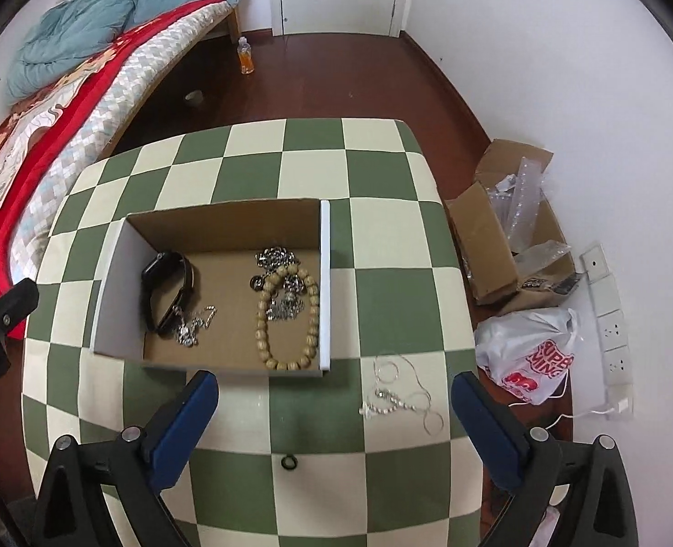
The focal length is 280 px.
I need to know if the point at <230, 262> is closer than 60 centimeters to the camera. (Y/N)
Y.
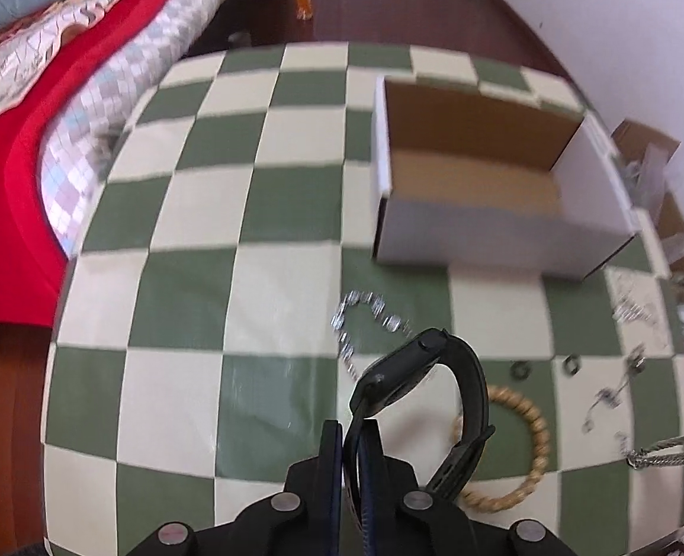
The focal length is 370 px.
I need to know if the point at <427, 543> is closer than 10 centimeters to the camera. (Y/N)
Y.
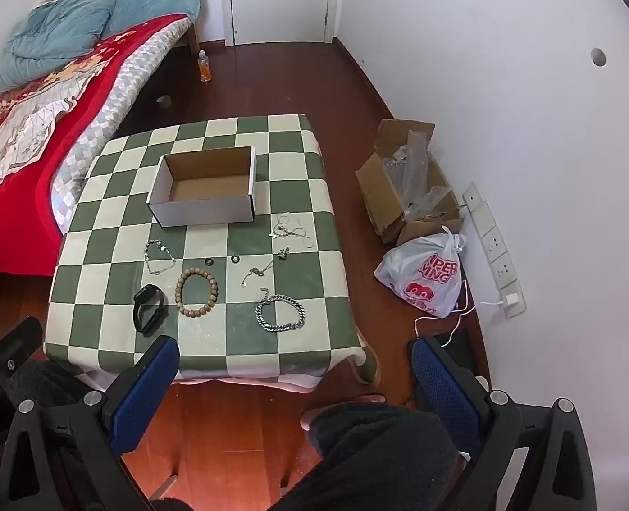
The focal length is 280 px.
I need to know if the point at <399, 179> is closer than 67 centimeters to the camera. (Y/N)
N.
